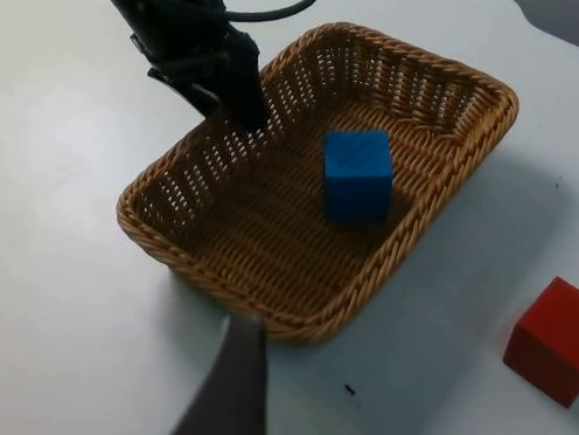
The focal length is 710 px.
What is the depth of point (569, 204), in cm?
57.3
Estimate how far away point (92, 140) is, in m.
0.671
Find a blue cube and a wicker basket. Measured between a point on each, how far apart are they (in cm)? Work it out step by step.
Blue cube: pixel (357, 157), depth ~ 53.8 cm
Wicker basket: pixel (225, 209), depth ~ 58.6 cm
Difference in the image plane ~ 10.8 cm
Depth difference = 58.6 - 53.8 = 4.8 cm
Total distance = sqrt(difference in the image plane**2 + depth difference**2) = sqrt(10.8**2 + 4.8**2) = 11.8 cm
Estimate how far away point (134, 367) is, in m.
0.508
